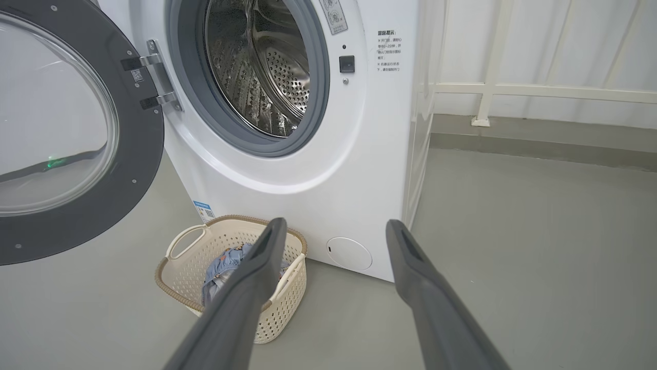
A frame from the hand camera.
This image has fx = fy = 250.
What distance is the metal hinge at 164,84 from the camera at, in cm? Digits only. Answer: 49
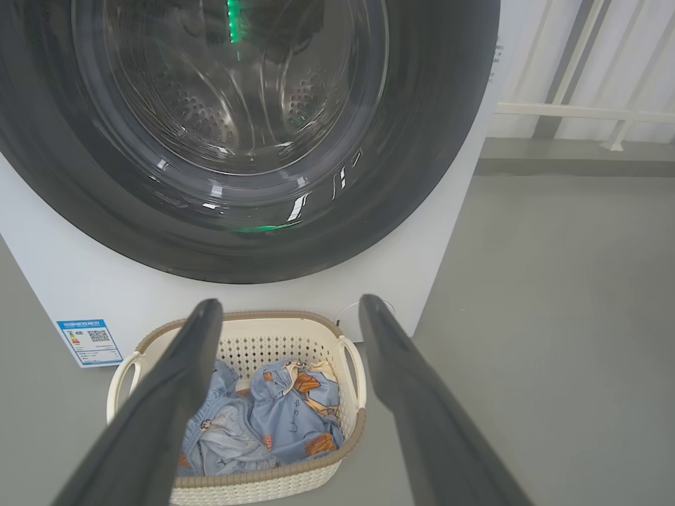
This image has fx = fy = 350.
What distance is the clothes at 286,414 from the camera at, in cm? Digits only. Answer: 47
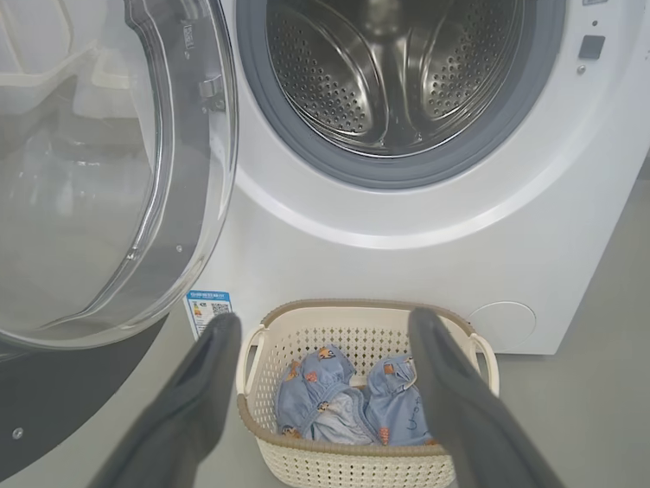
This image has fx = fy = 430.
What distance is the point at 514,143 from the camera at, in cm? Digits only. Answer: 49
